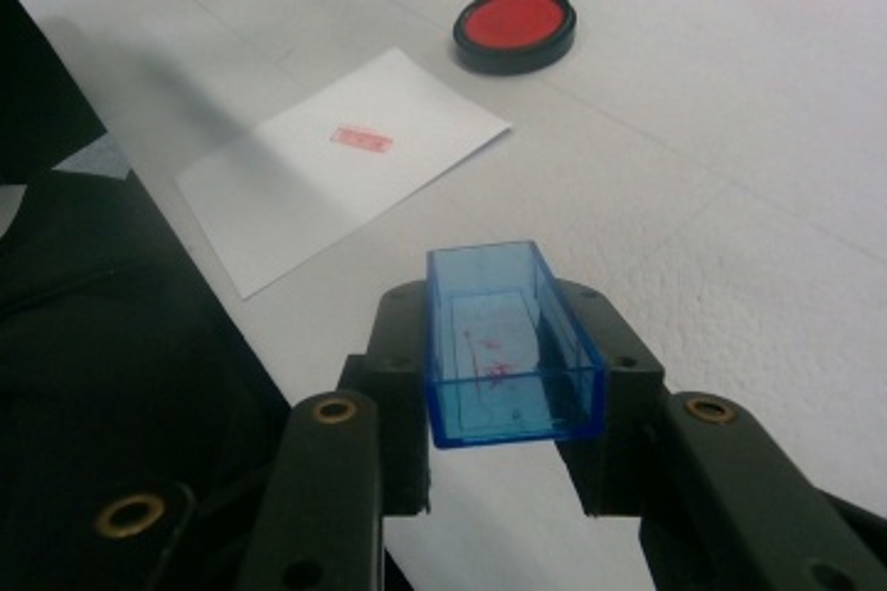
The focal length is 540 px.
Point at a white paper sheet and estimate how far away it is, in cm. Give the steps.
Pixel: (282, 190)
Opposite edges: (210, 237), (447, 87)
Span in the image = √((447 − 210)² + (237 − 87)²) = 280 px
True span ≈ 14.9 cm
Distance from the camera = focal length × true span / span in the image = 540 × 14.9 / 280 = 28.7 cm
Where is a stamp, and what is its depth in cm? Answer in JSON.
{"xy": [351, 136], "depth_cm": 28.7}
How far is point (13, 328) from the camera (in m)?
0.26
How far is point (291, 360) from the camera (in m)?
0.21
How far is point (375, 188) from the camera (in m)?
0.26
